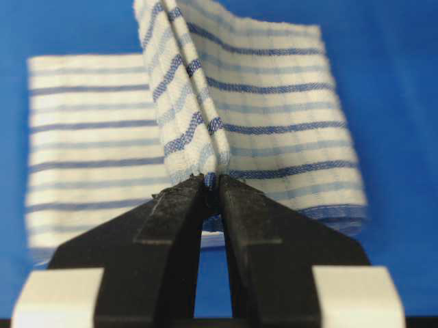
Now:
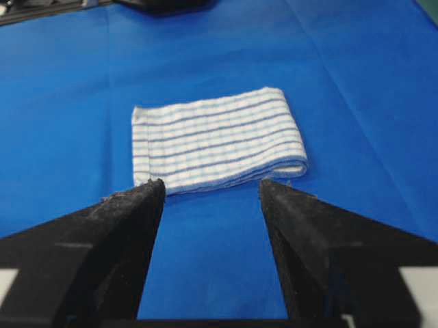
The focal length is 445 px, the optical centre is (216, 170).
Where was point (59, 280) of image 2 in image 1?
on the gripper
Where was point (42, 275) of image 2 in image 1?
on the gripper
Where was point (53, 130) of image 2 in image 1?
out of view
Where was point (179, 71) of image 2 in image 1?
out of view
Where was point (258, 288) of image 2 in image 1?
out of view
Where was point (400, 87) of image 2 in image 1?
out of view
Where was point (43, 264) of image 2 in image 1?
on the gripper
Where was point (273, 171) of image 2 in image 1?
hidden
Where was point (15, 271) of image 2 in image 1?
on the gripper
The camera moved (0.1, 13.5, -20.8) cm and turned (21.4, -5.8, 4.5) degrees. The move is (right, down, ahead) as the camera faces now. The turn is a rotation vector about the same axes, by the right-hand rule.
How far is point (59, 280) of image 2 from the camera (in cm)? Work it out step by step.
Same point in image 1: it moves with the camera, so can't triangulate
Depth by eye ≈ 7.9 cm
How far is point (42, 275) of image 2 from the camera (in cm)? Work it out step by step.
Same point in image 1: it moves with the camera, so can't triangulate
Depth by eye ≈ 7.9 cm
